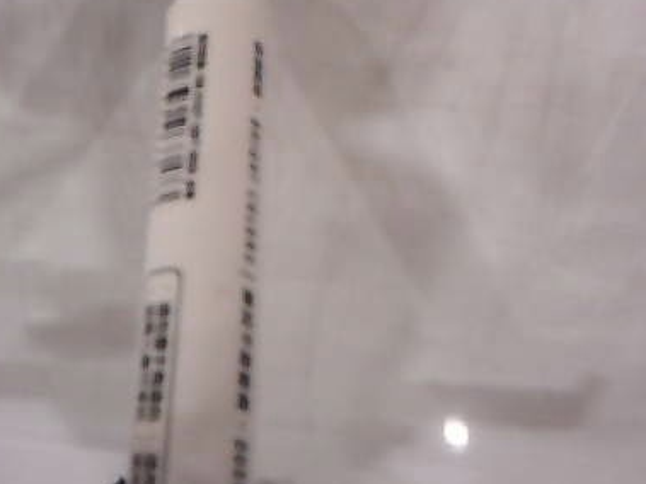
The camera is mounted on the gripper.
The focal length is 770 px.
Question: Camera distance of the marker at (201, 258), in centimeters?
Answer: 9.2 cm

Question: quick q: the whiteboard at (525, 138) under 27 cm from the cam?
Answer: yep

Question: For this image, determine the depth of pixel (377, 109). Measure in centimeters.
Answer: 14.5 cm

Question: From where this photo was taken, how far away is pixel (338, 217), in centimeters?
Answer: 16.2 cm

